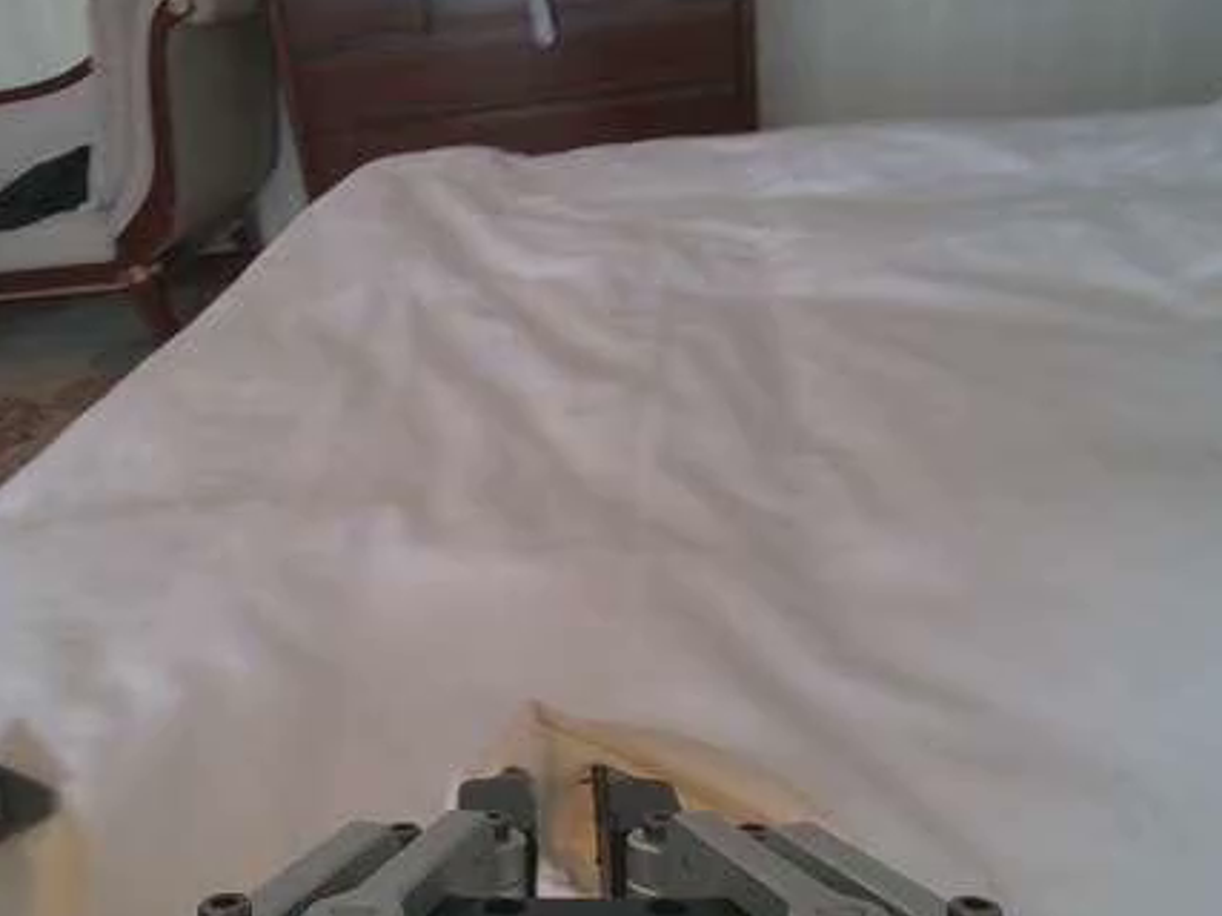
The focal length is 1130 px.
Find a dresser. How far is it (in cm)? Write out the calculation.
Pixel: (407, 50)
Edge pixels: (281, 75), (751, 6)
Size in the image = √((751 - 281)² + (75 - 6)²) = 475 px
Real size ≈ 113.9 cm
Depth = focal length · real size / size in the image = 1130 · 113.9 / 475 = 271.0 cm
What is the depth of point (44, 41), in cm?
330.3
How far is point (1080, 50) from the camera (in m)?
2.910
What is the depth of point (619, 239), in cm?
99.0
